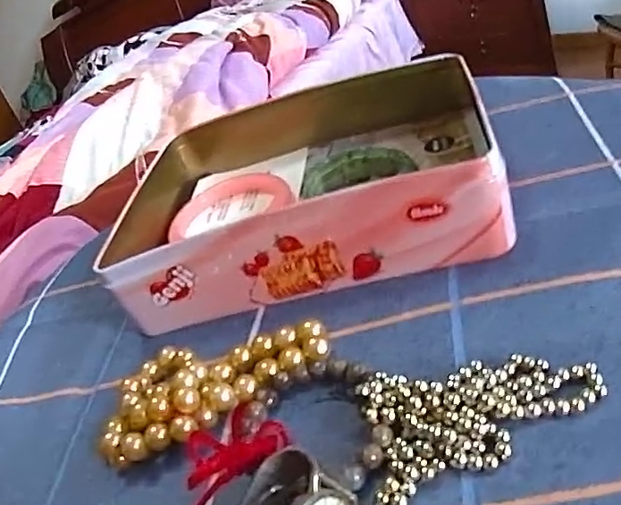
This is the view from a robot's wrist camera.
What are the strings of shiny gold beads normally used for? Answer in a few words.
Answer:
Wearing as jewelry
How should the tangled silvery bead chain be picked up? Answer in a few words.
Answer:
Gently, without tugging the strands
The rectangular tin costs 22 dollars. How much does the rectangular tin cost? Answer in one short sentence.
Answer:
The rectangular tin costs 22 dollars.
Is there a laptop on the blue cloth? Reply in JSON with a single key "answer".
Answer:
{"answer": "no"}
How much depth separates pixel (x=339, y=452) from the pink round box located at (x=227, y=202)? (in mm)
Answer:
177 mm
Determine the distance from the pink round box located at (x=227, y=202) to pixel (x=298, y=127). (in mm)
Answer:
69 mm
